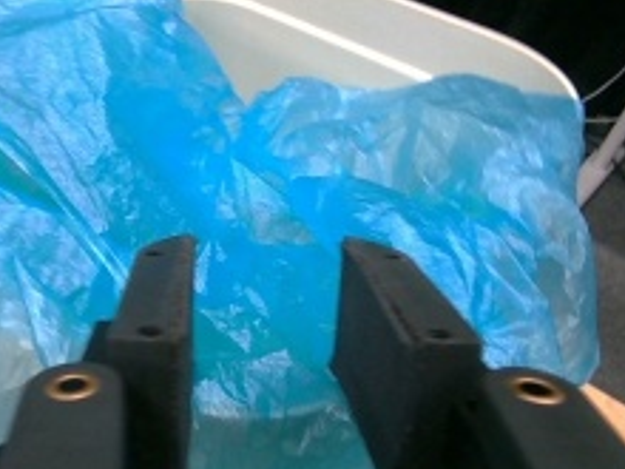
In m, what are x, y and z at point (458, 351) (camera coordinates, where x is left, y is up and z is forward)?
(-0.017, -0.014, 0.077)

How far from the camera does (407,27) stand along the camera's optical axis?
0.23 m

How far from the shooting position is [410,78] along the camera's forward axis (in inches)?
9.12

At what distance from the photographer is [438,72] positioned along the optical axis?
22.7cm

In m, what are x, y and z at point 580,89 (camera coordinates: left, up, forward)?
(-0.774, 0.424, 1.961)

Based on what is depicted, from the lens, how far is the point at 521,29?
200.2 centimetres

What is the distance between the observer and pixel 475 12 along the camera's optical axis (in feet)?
6.82

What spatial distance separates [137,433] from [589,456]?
0.05 meters

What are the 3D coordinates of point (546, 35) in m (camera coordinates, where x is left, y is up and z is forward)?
(-0.683, 0.590, 1.972)

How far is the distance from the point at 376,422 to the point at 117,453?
4.3 cm

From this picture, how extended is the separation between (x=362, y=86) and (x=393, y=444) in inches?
7.13

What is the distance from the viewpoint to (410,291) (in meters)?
0.09

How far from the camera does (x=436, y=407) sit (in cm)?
7.9

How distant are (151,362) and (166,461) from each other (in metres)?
0.01

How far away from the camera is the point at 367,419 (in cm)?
9.2

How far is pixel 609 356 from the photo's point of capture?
4.462 ft

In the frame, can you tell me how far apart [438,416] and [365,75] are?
18.2 cm

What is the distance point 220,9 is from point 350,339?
200mm
